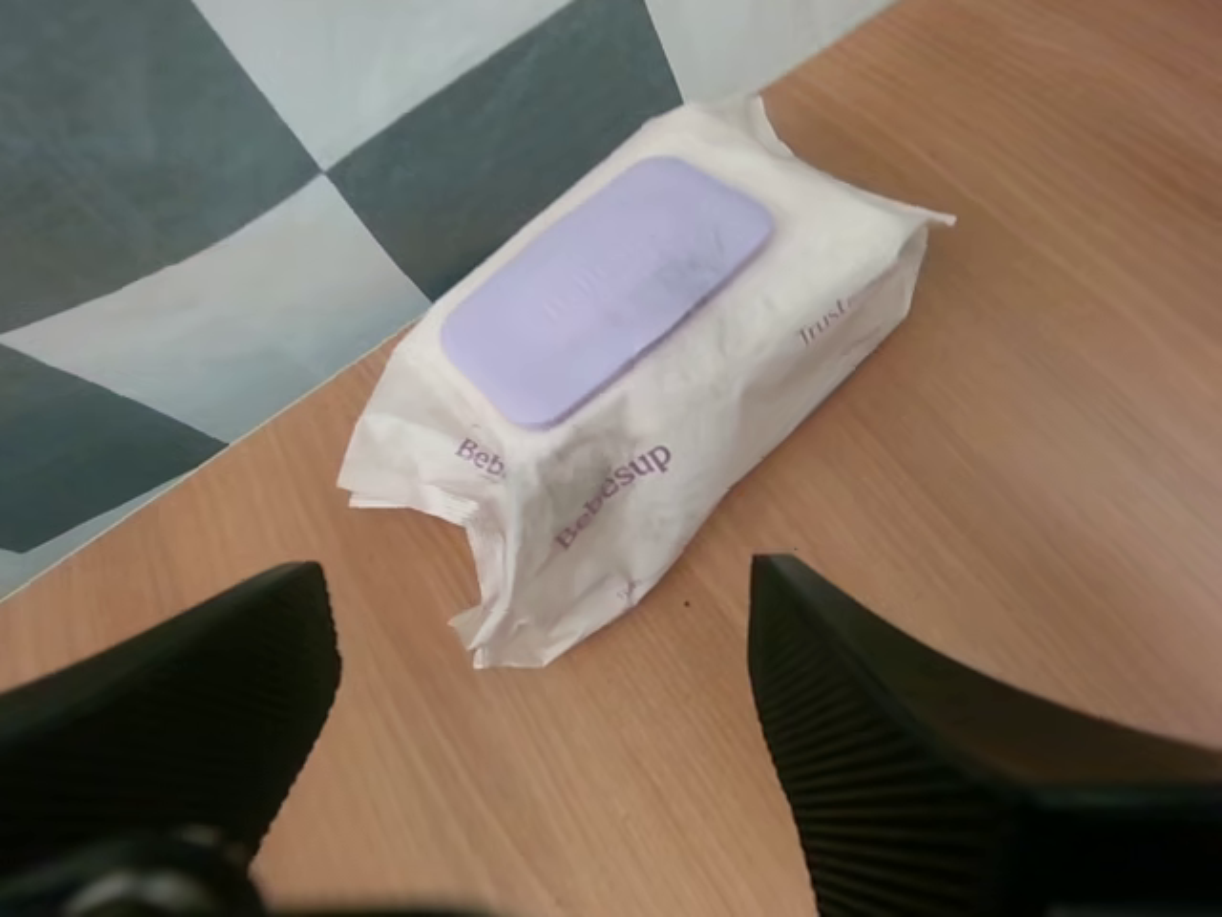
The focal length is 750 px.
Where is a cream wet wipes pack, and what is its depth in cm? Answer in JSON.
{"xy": [632, 478], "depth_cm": 24.4}
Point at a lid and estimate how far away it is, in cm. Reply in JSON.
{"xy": [608, 287], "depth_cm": 24.0}
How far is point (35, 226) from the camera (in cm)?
26.6
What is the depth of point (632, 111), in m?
0.349
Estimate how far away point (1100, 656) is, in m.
0.235
